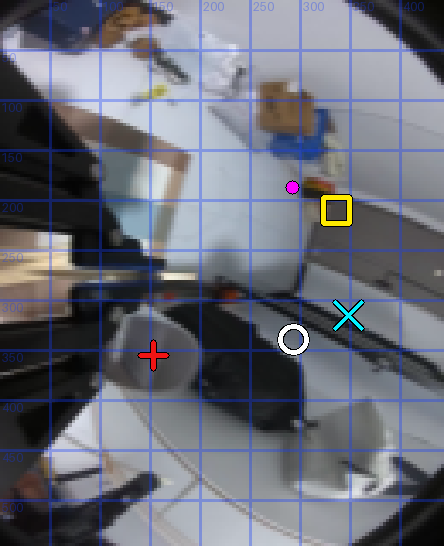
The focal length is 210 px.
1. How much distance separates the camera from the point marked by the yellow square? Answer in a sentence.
The distance from the camera to the point marked by the yellow square is 6.6 ft.
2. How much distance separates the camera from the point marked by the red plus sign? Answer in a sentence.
The estimated depth of the point marked by the red plus sign from the camera is 0.8 ft.
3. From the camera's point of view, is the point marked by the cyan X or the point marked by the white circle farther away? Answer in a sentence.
As for the point marked by the white circle and the point marked by the cyan X, the farther away is the point marked by the cyan X.
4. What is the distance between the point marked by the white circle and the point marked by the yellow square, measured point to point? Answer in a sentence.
The direct distance between the point marked by the white circle and the point marked by the yellow square works out to 5.8 ft.
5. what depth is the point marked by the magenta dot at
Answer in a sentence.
In camera coordinates, the point marked by the magenta dot has a depth of 4.9 ft.
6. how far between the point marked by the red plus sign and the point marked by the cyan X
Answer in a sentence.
The vector from the point marked by the red plus sign to the point marked by the cyan X has a length of 7.5 ft.
